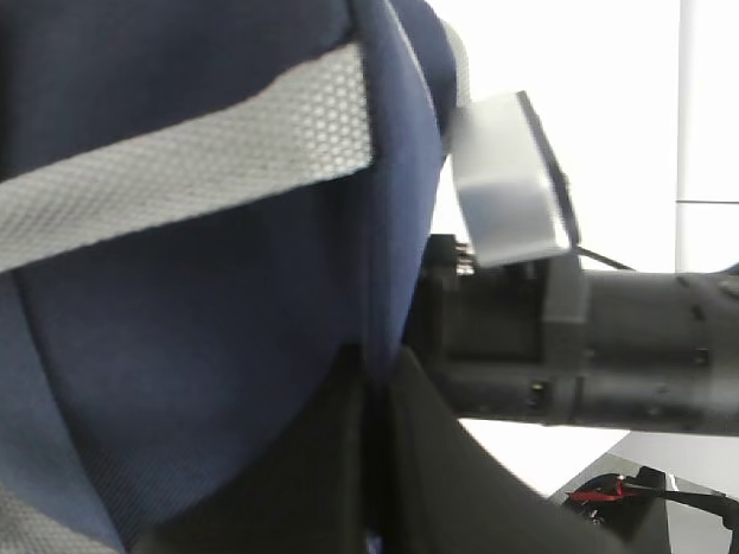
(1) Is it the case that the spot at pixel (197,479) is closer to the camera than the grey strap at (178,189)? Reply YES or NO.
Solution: NO
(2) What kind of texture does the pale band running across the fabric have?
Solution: A bumpy, woven mesh-like texture
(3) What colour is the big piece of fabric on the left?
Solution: The fabric is dark navy blue.
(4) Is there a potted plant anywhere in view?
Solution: No, there isn't.
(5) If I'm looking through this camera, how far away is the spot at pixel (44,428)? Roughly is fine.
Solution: 12cm
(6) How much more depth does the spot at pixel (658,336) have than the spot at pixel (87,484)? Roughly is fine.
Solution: 6cm
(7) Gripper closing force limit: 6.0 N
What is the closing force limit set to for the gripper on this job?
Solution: 6.0 N
